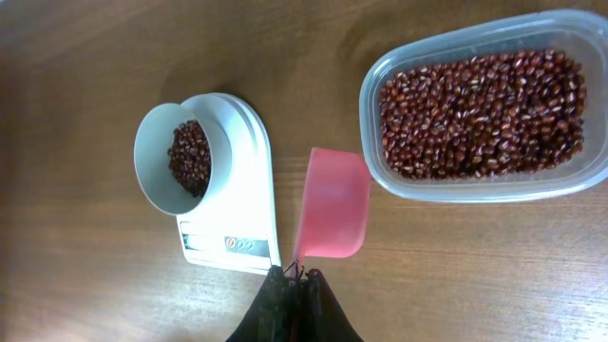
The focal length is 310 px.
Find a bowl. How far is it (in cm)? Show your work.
Position in the image: (566, 29)
Edge pixels: (481, 24), (489, 202)
Size in pixels = sqrt((489 - 481)^2 + (202 - 24)^2) = 178 px
Physical size ≈ 12.0 cm
Distance = focal length * physical size / size in pixels = 310 * 12.0 / 178 = 20.9 cm
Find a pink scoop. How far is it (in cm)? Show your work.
Position in the image: (338, 177)
Edge pixels: (327, 256), (343, 152)
Size in pixels = sqrt((343 - 327)^2 + (256 - 152)^2) = 105 px
Physical size ≈ 4.0 cm
Distance = focal length * physical size / size in pixels = 310 * 4.0 / 105 = 11.8 cm
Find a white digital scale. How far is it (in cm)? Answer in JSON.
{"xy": [226, 229], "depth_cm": 38.7}
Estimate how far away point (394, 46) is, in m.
0.299
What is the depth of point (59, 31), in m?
0.553
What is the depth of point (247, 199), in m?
0.364
